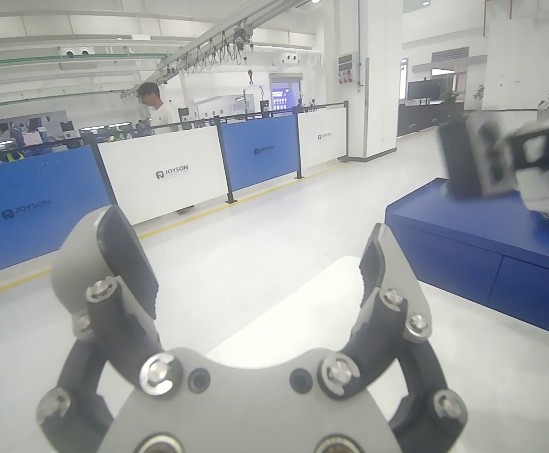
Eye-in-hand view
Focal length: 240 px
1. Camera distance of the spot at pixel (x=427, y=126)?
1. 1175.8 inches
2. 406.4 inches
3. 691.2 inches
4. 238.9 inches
4
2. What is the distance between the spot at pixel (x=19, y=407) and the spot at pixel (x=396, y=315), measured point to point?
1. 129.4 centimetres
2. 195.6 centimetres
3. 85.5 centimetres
2
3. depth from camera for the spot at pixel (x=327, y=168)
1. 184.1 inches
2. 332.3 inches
1
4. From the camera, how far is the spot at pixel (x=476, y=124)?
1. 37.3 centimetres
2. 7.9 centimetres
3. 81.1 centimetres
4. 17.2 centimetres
4
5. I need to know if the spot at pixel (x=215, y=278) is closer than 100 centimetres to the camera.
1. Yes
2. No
2
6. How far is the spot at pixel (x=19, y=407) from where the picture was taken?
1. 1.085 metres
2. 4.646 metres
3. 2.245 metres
1
